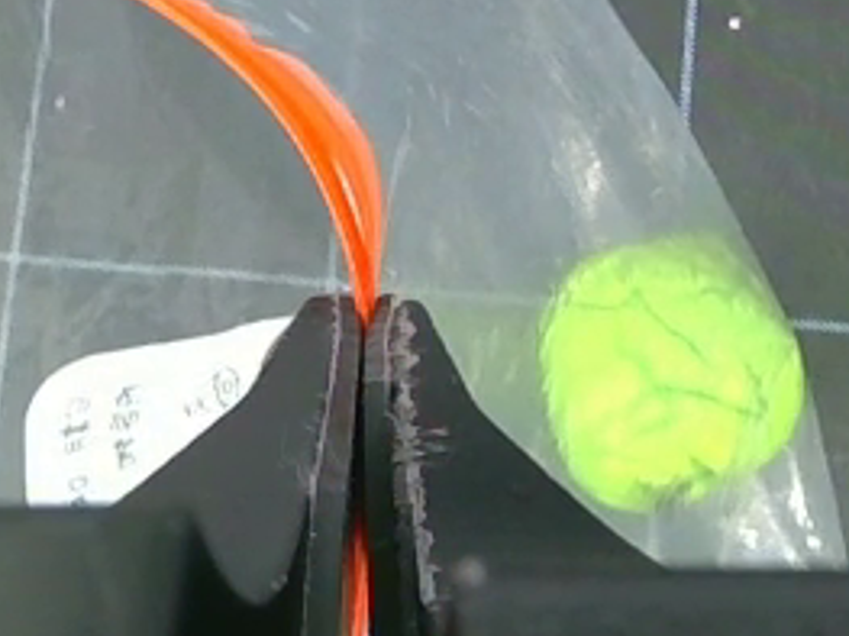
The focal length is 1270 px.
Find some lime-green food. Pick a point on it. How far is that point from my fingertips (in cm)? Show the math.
Where the fingertips would meet: at (361, 332), depth: about 14.9 cm
Lime-green food: at (673, 366), depth: about 36.2 cm
Forward = object depth - fingertip depth = 36.2 - 14.9 = 21.3 cm
Right of the fingertips: about 8.5 cm
Down from the fingertips: about 3.6 cm
Straight-line distance = sqrt(forward^2 + right^2 + down^2) = sqrt(21.3^2 + 8.5^2 + 3.6^2) = 23.2 cm
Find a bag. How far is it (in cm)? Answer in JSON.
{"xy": [175, 66], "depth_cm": 41.7}
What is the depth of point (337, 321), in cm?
13.4
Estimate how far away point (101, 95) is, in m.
0.421
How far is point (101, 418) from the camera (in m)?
0.403
